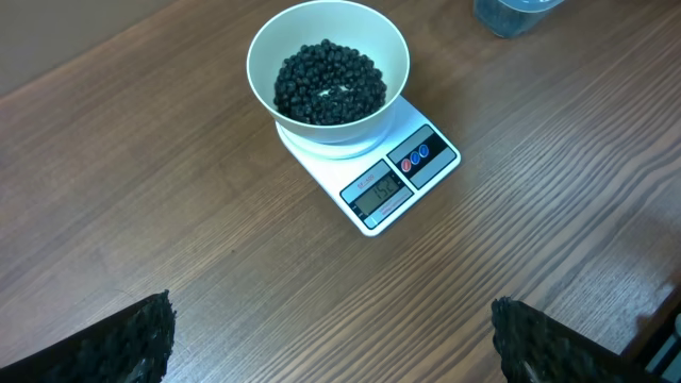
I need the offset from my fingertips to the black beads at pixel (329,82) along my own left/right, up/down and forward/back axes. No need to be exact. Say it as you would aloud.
One centimetre to the left, one centimetre up and thirty-five centimetres forward
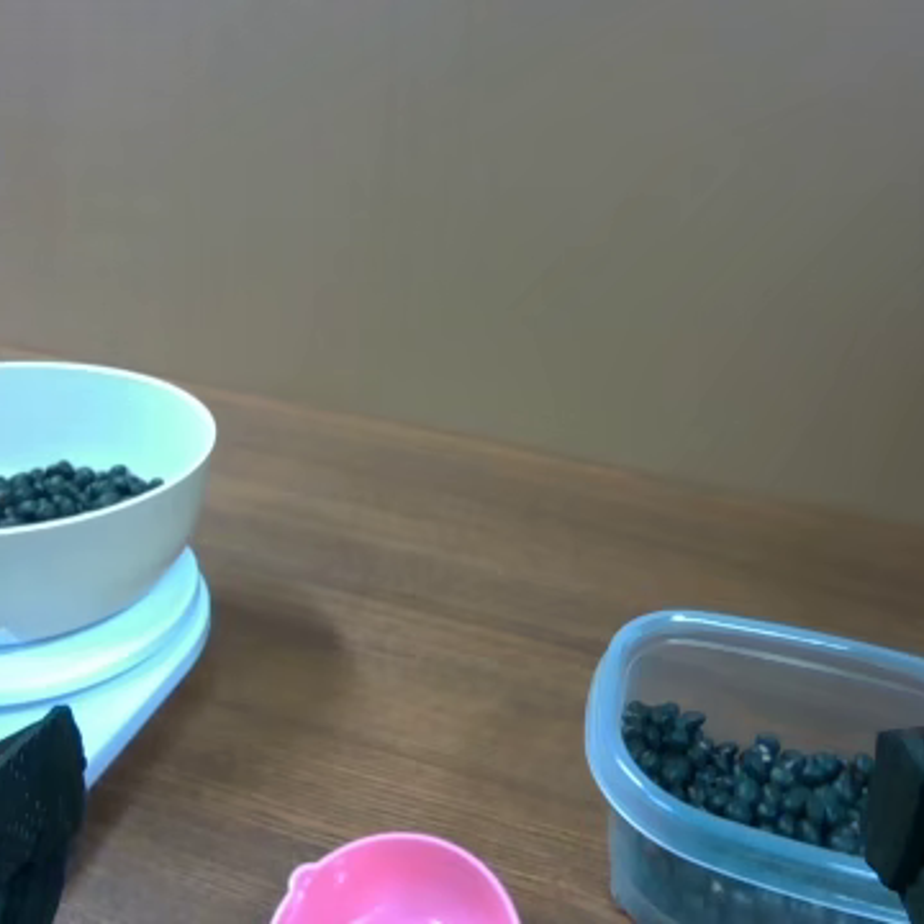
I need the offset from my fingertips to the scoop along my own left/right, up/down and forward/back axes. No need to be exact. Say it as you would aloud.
Three centimetres to the left, fifteen centimetres down and ten centimetres forward
